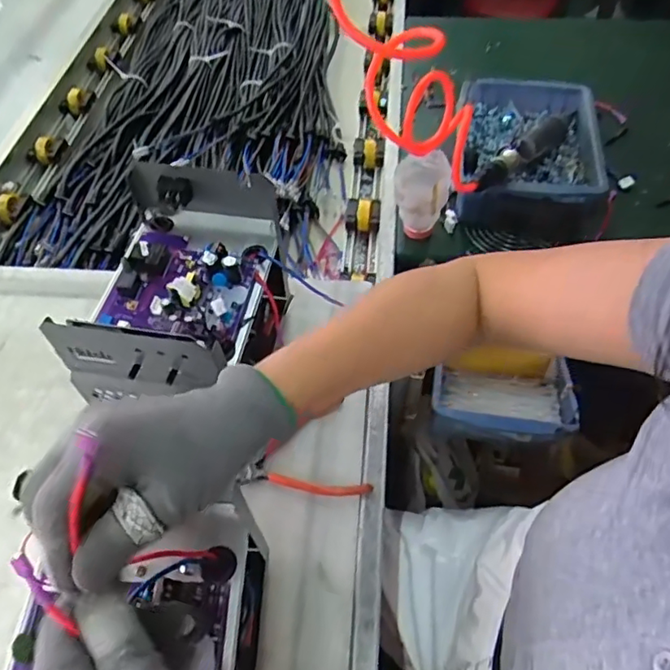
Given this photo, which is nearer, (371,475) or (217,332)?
(217,332)

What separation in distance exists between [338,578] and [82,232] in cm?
60.8

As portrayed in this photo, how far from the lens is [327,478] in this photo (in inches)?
22.91

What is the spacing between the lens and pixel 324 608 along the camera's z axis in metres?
0.507

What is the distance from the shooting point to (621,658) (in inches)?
9.57

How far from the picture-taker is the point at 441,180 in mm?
688

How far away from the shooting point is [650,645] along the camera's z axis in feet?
0.783

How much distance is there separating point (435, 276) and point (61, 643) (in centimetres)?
30.4

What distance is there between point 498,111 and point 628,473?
0.691 meters

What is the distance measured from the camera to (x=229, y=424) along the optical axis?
0.297m

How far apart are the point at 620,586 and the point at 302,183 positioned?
0.766 metres

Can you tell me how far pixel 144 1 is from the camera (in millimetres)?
1265

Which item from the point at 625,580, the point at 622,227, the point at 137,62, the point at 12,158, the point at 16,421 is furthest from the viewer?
the point at 137,62

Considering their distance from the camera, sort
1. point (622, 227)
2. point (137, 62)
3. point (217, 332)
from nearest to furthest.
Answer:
point (217, 332) < point (622, 227) < point (137, 62)

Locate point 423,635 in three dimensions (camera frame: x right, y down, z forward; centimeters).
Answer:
(9.5, 32.4, 60.7)

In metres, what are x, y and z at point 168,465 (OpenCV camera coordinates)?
(-0.084, 0.066, 0.284)

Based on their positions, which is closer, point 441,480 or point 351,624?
point 351,624

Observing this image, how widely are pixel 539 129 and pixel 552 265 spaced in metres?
0.423

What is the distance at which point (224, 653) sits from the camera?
368 millimetres

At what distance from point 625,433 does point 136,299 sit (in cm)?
101.4

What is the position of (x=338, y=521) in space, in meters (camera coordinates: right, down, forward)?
(0.004, 0.181, 0.545)

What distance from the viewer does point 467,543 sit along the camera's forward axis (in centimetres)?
63.3
